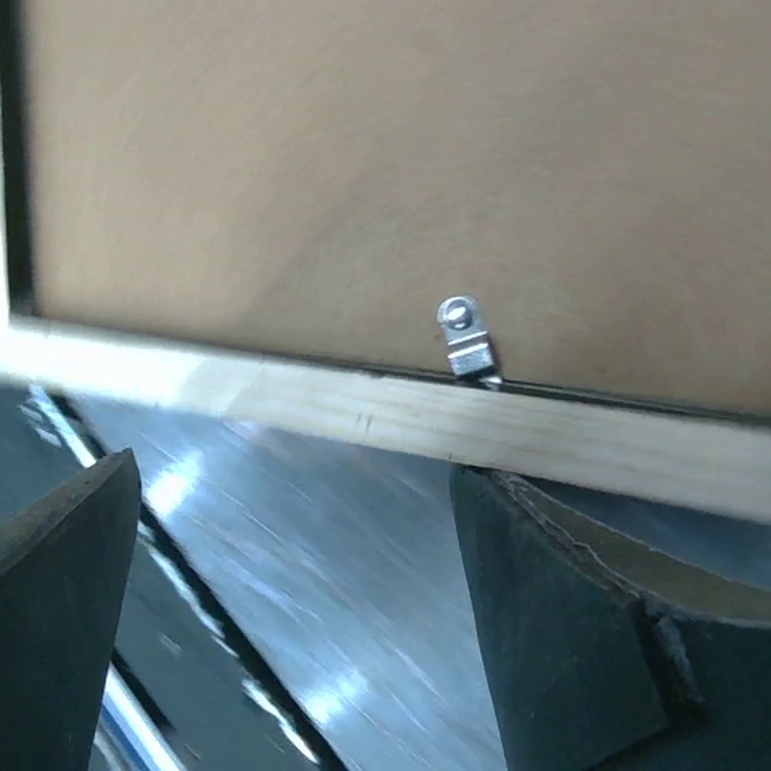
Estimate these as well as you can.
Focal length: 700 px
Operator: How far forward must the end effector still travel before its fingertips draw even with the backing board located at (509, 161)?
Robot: 3.7 centimetres
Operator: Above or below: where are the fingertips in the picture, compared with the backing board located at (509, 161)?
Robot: Below
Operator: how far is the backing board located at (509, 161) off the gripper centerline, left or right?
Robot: 4.2 centimetres to the right
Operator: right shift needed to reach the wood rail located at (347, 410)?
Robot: Yes
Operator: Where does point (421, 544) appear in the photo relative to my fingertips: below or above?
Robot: Below
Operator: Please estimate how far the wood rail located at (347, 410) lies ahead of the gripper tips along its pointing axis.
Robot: 1.1 centimetres
